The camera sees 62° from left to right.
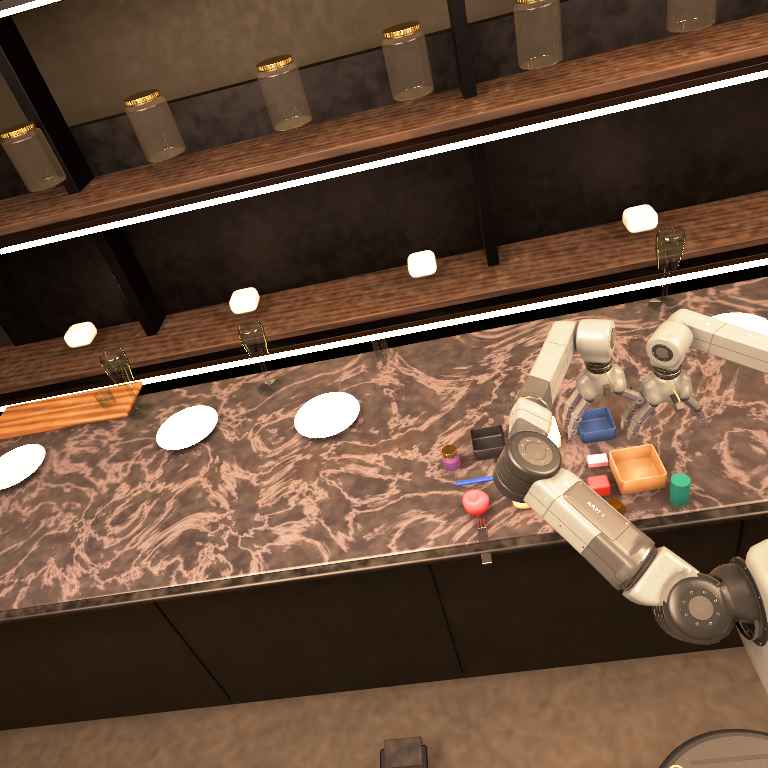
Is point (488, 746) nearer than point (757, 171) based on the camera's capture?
Yes

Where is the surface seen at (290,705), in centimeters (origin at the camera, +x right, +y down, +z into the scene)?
(-35.7, 122.7, 243.9)

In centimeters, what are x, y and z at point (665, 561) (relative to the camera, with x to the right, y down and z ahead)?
(45.9, 28.9, 104.2)

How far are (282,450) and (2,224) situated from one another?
1423 mm

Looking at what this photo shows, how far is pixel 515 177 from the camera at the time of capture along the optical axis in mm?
2691

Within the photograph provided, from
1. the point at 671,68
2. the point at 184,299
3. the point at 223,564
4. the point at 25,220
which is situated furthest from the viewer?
the point at 184,299

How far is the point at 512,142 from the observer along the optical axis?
2.601 metres

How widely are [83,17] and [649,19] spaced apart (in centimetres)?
224.0

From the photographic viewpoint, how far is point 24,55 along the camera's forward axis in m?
2.359

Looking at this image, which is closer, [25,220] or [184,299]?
[25,220]

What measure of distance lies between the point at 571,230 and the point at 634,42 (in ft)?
2.475

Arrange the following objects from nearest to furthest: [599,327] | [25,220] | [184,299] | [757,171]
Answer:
1. [599,327]
2. [25,220]
3. [757,171]
4. [184,299]

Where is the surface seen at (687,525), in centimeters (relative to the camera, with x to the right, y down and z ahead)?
(76.3, 35.6, 160.7)

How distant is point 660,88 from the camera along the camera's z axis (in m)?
2.073

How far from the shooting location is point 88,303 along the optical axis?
10.082 ft

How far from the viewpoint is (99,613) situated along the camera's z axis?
2099 millimetres

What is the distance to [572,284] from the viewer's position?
2.570m

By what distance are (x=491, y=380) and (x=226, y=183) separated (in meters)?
1.194

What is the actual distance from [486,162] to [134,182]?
1413mm

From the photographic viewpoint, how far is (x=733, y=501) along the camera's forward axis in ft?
5.365

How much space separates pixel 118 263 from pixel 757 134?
2703 millimetres

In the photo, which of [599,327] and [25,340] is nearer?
[599,327]

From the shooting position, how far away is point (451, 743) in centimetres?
220.2
